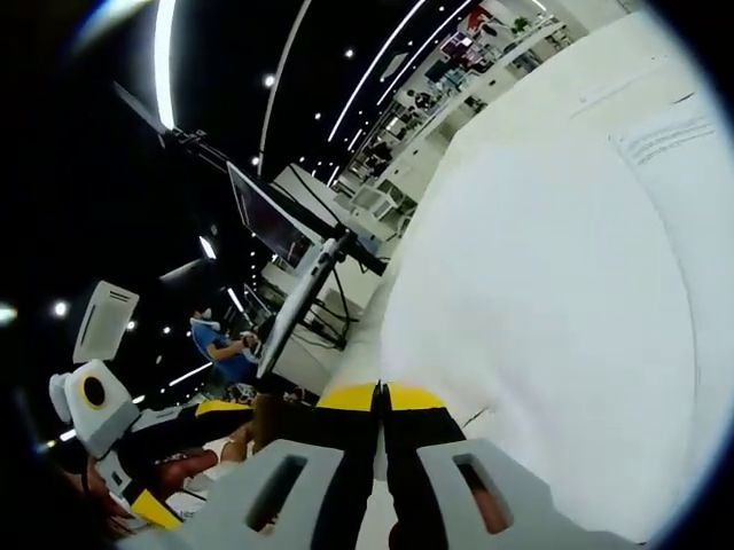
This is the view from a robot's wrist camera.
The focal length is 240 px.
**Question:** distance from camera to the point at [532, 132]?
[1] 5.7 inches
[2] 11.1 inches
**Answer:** [2] 11.1 inches

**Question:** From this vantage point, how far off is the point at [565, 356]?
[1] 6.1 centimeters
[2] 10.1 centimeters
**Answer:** [2] 10.1 centimeters

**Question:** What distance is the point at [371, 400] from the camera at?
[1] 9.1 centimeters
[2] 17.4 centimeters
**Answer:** [1] 9.1 centimeters

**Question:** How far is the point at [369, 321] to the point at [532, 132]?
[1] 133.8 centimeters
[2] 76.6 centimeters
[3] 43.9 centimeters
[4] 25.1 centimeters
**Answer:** [3] 43.9 centimeters

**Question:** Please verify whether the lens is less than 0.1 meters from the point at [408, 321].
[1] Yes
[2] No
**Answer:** [2] No

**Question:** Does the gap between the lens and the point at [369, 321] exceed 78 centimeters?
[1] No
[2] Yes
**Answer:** [1] No

